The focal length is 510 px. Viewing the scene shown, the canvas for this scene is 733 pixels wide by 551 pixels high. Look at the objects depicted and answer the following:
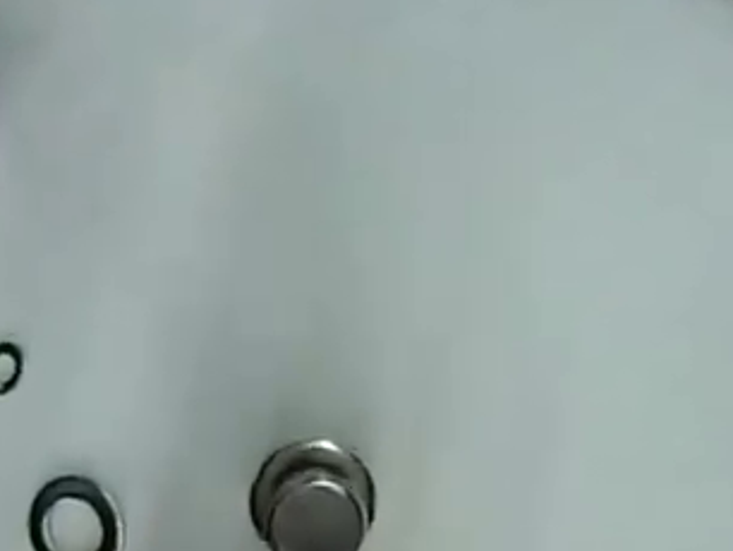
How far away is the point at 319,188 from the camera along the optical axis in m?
0.180

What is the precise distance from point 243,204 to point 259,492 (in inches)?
3.83

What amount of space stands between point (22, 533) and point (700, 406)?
257mm

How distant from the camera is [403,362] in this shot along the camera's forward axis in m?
0.160

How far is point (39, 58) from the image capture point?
199mm

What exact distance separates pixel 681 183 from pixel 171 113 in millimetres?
227

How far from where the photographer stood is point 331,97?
0.647ft

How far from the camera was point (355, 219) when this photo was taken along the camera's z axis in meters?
0.177

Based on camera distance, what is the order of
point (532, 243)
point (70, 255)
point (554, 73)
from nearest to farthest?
point (70, 255)
point (532, 243)
point (554, 73)

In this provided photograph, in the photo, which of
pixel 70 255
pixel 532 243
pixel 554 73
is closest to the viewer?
pixel 70 255

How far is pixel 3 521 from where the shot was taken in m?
0.124

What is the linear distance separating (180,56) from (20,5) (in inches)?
5.24

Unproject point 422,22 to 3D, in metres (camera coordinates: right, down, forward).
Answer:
(0.030, -0.122, 0.222)

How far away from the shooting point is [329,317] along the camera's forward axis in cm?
16.3

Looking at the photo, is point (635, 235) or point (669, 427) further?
point (635, 235)

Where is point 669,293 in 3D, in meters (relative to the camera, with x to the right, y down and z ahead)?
(0.126, 0.001, 0.184)

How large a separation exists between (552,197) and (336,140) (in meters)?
0.085

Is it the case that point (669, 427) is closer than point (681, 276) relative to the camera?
Yes

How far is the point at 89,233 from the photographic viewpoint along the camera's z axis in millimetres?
165

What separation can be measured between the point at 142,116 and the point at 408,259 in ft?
0.394

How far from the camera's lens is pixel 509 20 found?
232mm

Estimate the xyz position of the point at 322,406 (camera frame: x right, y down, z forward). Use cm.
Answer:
(-1.3, 4.0, 15.2)
